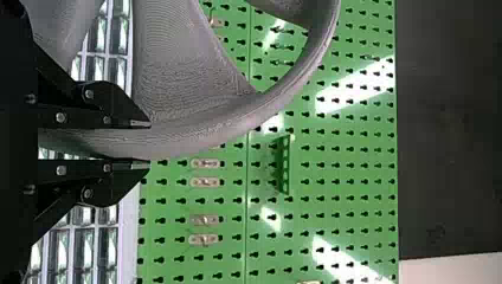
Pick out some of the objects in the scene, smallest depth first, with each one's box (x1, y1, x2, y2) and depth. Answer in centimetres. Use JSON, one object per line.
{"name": "glass block window", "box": [25, 0, 139, 284], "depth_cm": 47.9}
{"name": "metal pegboard hook", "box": [208, 7, 225, 28], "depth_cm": 71.7}
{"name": "green pegboard", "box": [139, 0, 398, 284], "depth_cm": 74.8}

